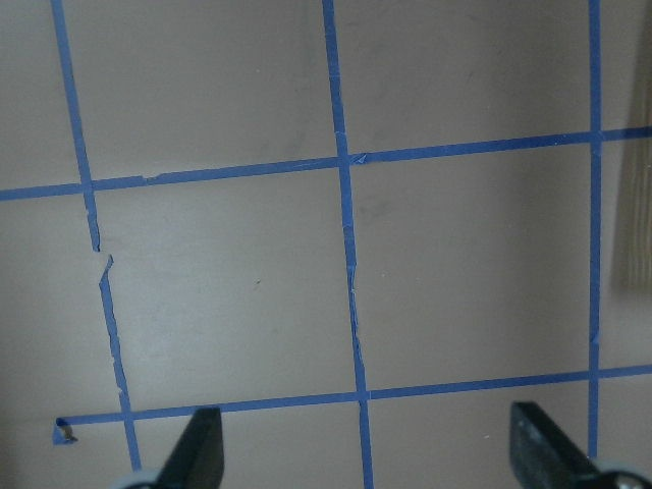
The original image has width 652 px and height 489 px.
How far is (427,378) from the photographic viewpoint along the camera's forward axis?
483 millimetres

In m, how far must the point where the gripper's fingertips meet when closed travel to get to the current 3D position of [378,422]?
0.36

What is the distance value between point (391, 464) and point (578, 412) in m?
0.20

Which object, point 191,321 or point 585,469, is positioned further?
point 191,321

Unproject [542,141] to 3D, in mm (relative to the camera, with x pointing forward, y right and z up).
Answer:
(441, 197, 94)

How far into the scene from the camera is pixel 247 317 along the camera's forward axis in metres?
0.47

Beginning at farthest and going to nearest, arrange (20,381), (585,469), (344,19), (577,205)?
(20,381)
(577,205)
(344,19)
(585,469)

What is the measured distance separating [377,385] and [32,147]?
0.41m

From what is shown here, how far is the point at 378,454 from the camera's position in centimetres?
49.9

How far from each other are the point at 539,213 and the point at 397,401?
236 millimetres

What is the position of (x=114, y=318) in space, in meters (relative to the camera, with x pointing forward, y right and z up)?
(0.470, -0.217, -0.077)

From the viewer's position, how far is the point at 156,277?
1.518ft

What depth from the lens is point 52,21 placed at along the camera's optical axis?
0.42 metres

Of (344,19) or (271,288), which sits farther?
(271,288)

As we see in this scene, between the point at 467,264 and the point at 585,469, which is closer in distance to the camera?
the point at 585,469

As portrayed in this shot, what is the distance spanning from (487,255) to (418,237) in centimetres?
7.0

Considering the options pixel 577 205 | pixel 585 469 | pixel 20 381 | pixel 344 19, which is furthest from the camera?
pixel 20 381

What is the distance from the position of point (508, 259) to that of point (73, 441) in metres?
0.49

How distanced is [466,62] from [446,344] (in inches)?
10.71

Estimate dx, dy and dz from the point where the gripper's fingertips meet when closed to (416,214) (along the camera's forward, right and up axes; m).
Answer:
(0.293, 0.070, 0.086)

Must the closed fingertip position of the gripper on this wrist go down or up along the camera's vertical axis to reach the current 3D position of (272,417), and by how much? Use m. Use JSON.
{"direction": "down", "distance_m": 0.123}

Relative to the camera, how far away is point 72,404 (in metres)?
0.49

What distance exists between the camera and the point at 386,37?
16.69 inches

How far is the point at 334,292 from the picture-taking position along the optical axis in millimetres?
467

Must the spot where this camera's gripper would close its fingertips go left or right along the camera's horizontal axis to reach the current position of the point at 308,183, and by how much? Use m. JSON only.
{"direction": "left", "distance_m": 0.034}

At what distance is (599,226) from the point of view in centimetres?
45.6

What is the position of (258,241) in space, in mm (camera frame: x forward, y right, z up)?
(457, -72, -1)
